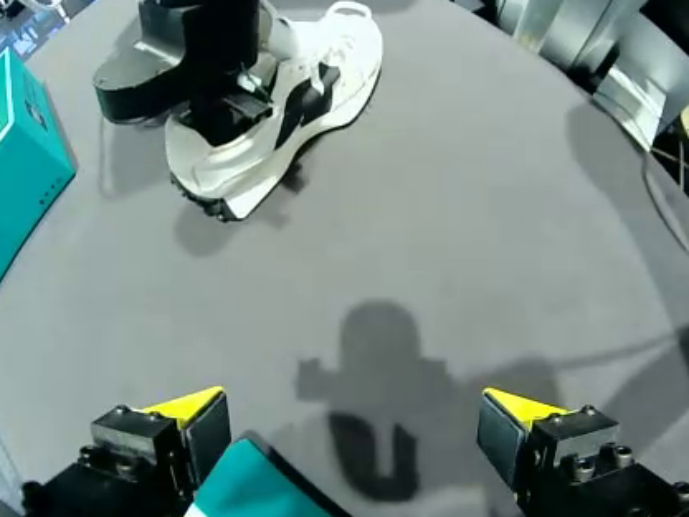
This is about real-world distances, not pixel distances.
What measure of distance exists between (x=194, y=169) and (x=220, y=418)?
23.5 cm

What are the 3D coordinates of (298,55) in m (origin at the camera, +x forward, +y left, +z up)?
(0.279, 0.045, 0.185)

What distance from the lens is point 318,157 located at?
357mm

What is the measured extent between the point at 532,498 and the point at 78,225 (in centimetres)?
49.1

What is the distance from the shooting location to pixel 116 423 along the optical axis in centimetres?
6.3

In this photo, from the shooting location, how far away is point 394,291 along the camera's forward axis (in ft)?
1.03

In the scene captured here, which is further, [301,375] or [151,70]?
[301,375]

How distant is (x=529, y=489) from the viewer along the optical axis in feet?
0.21

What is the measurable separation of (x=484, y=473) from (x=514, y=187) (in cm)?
29.3

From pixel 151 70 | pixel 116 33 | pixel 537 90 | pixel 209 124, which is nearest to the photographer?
pixel 151 70

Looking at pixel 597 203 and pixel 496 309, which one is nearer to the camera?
pixel 496 309

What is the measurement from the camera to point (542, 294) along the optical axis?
30.6 centimetres

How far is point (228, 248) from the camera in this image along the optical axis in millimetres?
331

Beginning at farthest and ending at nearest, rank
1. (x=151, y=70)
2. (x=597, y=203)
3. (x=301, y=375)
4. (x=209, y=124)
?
(x=597, y=203)
(x=301, y=375)
(x=209, y=124)
(x=151, y=70)

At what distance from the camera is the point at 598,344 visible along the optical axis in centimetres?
28.7

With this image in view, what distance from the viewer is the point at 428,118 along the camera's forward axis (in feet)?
1.21

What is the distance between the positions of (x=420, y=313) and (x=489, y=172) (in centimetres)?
17.2

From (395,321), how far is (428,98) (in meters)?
0.26

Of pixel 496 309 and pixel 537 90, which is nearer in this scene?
pixel 496 309

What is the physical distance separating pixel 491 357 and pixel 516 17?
0.80m

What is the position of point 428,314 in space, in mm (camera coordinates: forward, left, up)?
(305, -75, -50)

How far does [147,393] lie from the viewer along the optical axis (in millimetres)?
291

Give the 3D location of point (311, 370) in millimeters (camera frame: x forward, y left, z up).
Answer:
(295, 30, -98)
